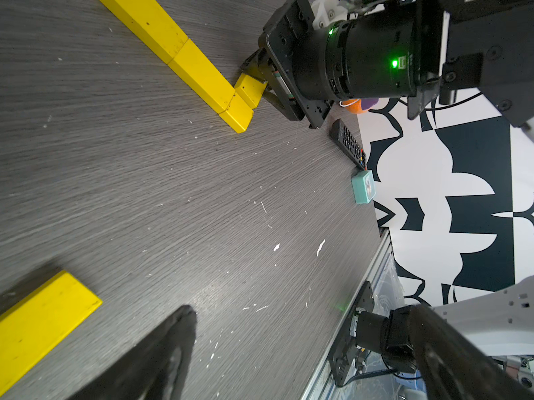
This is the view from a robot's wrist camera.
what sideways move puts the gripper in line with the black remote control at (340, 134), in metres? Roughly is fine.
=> That's 0.08 metres right.
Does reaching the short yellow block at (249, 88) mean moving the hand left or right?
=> Easy: left.
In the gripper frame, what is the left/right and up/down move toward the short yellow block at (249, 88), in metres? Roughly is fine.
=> It's 0.06 metres left and 0.07 metres up in the gripper's frame.
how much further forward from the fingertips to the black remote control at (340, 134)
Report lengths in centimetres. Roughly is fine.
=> It's 38 centimetres.
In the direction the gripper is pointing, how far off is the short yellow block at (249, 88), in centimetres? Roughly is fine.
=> I'd say 23 centimetres.
